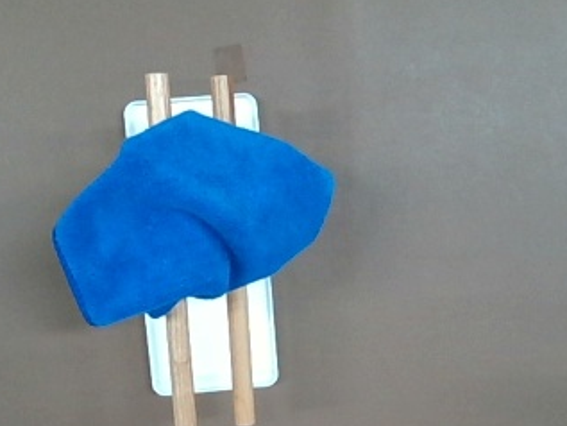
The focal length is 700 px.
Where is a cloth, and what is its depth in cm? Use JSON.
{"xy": [204, 204], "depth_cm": 39.4}
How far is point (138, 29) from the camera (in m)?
0.543
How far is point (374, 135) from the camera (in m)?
0.566
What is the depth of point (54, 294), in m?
0.572
